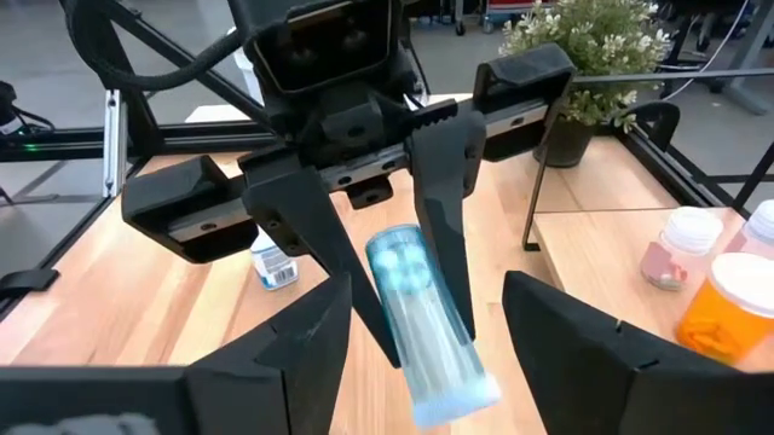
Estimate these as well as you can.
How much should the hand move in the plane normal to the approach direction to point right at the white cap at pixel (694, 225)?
Move 20.9 centimetres to the right and 4.6 centimetres down.
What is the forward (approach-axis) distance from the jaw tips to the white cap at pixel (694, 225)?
That'd be 16.4 centimetres.
